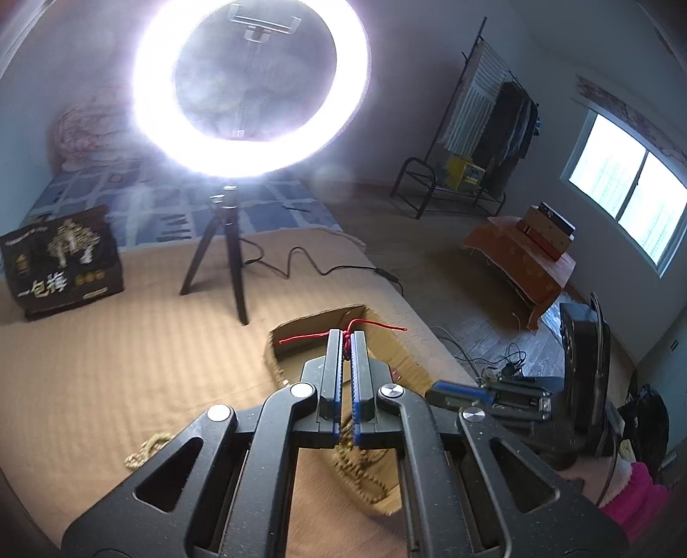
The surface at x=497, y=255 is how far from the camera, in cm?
About 144.7 cm
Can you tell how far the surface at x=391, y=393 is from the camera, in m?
About 0.077 m
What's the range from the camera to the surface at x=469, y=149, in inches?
About 71.6 in
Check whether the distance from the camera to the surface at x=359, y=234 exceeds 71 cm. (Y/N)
Y
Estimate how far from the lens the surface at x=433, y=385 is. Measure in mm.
About 213 mm
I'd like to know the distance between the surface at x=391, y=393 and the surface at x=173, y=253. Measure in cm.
About 49.9 cm
